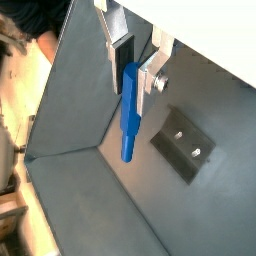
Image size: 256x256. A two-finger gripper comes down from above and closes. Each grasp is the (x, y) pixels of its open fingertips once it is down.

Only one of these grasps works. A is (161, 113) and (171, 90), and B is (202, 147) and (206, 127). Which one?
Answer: B

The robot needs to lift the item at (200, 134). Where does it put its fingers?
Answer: [[187, 132], [195, 118]]

